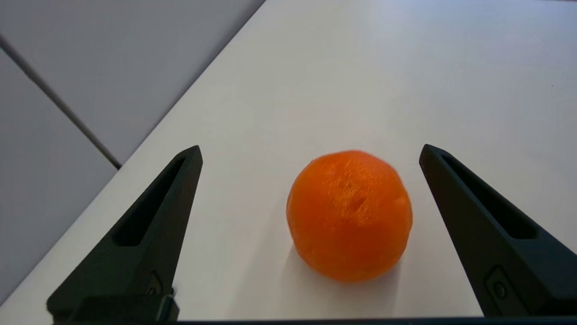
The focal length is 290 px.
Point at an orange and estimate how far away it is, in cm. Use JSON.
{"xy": [349, 215], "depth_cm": 14.5}
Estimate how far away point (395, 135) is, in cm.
26.5
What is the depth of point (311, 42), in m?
0.37
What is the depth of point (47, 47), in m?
0.19
